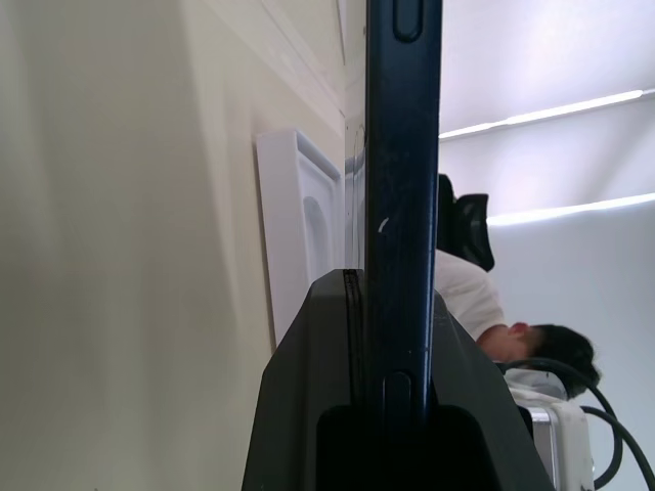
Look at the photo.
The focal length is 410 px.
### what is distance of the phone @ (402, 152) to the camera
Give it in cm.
Depth: 5.8 cm.

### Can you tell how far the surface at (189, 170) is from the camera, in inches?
It's 6.3 in away.

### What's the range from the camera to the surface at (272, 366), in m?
Close to 0.068 m.

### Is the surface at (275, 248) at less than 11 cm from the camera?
No

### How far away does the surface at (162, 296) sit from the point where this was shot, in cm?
Roughly 13.5 cm.

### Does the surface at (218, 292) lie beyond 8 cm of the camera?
Yes

